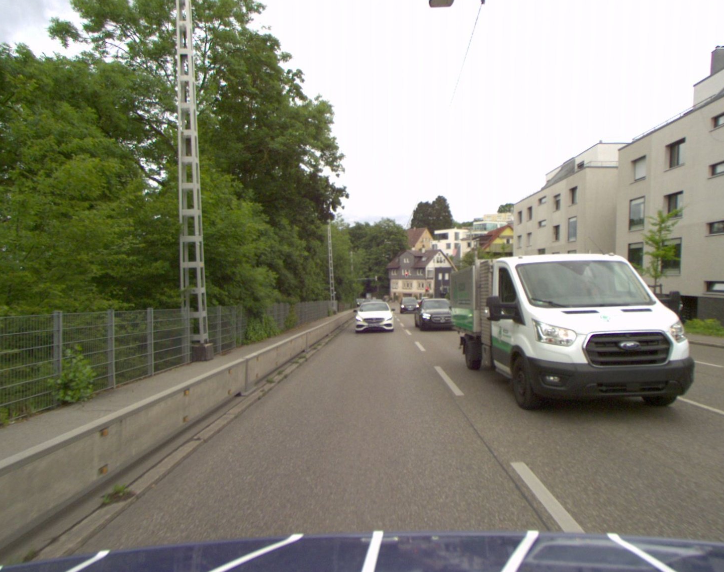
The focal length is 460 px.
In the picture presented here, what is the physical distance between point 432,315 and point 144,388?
15.0 metres

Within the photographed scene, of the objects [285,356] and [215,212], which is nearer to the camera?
[285,356]

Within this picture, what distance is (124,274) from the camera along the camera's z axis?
10.3 meters

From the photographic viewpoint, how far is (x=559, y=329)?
20.5 ft

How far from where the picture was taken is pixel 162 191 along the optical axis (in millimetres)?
12773

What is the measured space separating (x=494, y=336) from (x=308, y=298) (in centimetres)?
2560

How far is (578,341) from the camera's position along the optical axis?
20.3 ft

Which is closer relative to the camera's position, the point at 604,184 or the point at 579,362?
the point at 579,362

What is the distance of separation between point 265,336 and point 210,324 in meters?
4.74

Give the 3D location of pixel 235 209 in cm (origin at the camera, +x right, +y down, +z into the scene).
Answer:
(-420, -253, 1555)

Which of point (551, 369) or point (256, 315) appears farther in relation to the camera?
point (256, 315)

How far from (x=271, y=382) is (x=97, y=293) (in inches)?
208

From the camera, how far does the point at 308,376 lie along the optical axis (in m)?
10.1

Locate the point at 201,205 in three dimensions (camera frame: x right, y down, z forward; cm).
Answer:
(-388, -194, 1138)

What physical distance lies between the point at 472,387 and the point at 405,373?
2.08 meters

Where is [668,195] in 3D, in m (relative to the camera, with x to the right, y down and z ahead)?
(17.32, -5.09, 25.35)

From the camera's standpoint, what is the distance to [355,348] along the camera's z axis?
15444mm

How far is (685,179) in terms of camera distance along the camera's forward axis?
23.9m

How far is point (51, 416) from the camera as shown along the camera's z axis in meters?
6.16

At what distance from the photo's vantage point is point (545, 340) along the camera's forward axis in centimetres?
622

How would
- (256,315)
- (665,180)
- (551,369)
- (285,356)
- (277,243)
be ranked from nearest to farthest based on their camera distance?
(551,369), (285,356), (256,315), (277,243), (665,180)

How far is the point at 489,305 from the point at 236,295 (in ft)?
29.7

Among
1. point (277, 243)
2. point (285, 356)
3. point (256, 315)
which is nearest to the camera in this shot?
point (285, 356)
